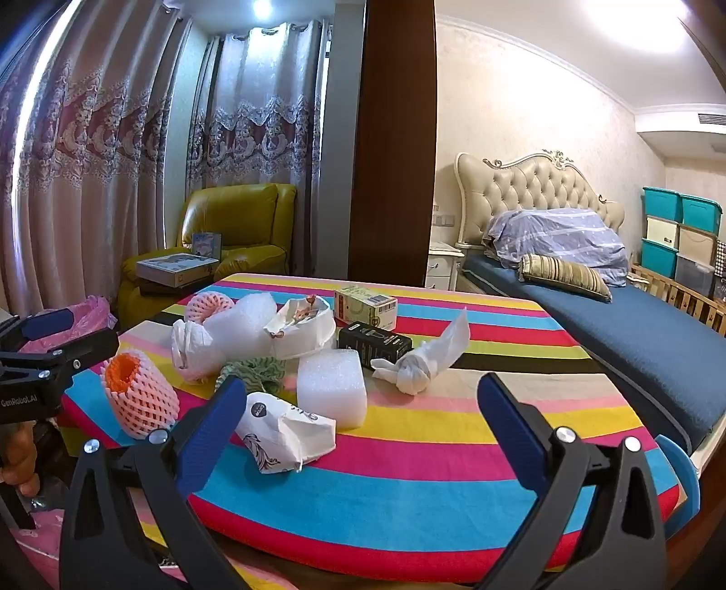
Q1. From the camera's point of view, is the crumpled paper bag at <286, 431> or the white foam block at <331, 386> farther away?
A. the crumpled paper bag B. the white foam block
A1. B. the white foam block

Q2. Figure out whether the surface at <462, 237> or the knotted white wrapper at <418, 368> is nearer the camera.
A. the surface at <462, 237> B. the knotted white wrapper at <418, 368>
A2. B. the knotted white wrapper at <418, 368>

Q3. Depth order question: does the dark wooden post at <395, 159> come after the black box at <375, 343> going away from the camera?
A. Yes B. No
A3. A. Yes

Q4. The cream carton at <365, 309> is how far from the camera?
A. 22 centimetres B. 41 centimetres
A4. B. 41 centimetres

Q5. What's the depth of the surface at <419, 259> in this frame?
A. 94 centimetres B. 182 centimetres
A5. A. 94 centimetres

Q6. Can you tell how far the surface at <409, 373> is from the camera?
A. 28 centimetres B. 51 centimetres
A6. A. 28 centimetres

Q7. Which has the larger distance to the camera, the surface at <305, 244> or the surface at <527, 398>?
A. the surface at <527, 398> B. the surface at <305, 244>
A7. B. the surface at <305, 244>

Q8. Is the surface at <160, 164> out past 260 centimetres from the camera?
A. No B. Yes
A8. A. No

